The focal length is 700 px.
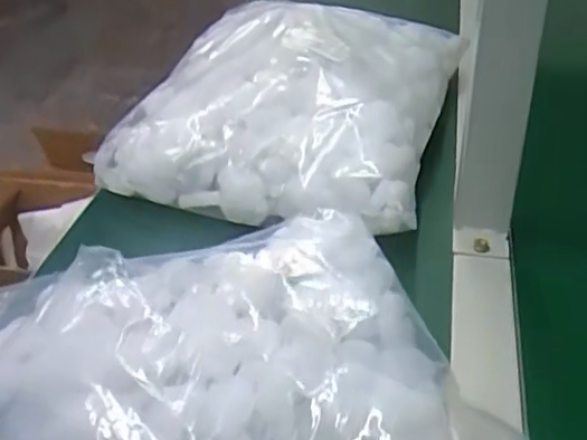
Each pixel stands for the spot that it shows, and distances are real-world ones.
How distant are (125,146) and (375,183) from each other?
202mm

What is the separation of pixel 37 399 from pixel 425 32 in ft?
1.62

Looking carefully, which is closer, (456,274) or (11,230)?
(456,274)

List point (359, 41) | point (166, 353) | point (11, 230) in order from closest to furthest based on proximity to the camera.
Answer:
point (166, 353), point (359, 41), point (11, 230)

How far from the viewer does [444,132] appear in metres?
0.62

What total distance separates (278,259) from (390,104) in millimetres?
169

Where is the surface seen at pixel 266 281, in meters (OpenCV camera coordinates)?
(-0.016, 0.038, 0.428)

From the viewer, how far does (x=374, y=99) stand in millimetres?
534

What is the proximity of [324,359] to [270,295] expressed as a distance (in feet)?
0.18

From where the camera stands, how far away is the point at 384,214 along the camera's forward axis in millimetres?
484

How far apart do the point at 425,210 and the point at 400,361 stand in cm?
21.0

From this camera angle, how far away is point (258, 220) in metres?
0.53

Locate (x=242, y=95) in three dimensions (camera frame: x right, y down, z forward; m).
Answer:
(-0.042, -0.102, 0.574)

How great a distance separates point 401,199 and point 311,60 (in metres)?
0.15

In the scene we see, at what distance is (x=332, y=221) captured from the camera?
1.561 ft

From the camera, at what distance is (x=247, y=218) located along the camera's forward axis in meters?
0.53

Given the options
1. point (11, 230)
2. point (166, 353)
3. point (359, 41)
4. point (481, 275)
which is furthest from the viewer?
point (11, 230)

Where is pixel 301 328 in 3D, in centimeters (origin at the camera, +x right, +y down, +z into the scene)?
(0.4, 6.2, 39.8)

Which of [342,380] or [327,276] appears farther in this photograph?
[327,276]

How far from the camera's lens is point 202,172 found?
55.4cm

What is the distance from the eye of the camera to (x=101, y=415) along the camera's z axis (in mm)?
342

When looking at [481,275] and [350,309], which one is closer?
[350,309]

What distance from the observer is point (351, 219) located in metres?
0.49
